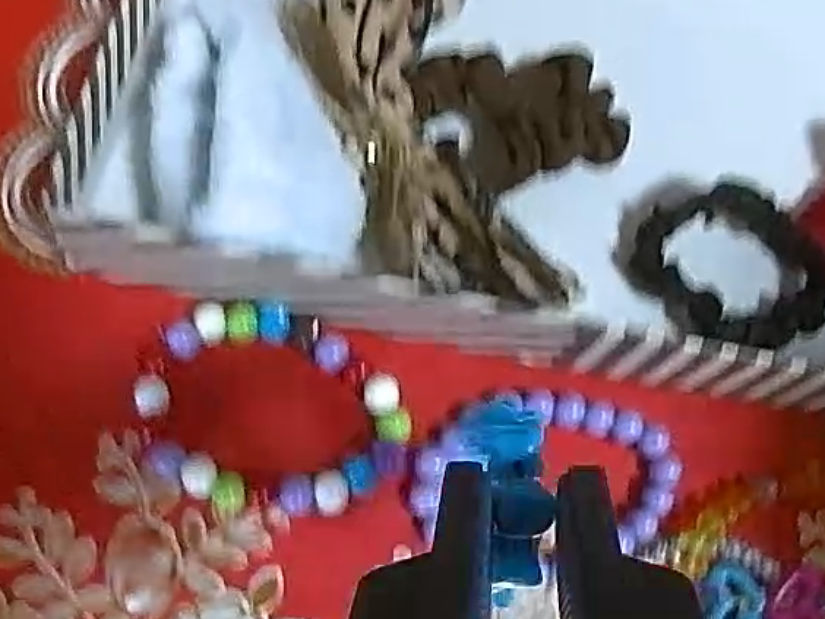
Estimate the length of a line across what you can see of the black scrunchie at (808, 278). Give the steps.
Actual size ≈ 6.2 cm
Opposite edges: (661, 201), (796, 337)
Apparent size = √((796 − 661)² + (337 − 201)²) = 192 px
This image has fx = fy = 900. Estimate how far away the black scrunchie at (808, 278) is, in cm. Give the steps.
Depth = focal length × actual size ÷ apparent size = 900 × 6.2 ÷ 192 = 29.1 cm
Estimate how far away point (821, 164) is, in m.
0.325
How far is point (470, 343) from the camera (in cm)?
25.3
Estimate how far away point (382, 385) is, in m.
0.243
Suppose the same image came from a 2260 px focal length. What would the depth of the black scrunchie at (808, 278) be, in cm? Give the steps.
Depth = focal length × actual size ÷ apparent size = 2260 × 6.2 ÷ 192 = 73.0 cm
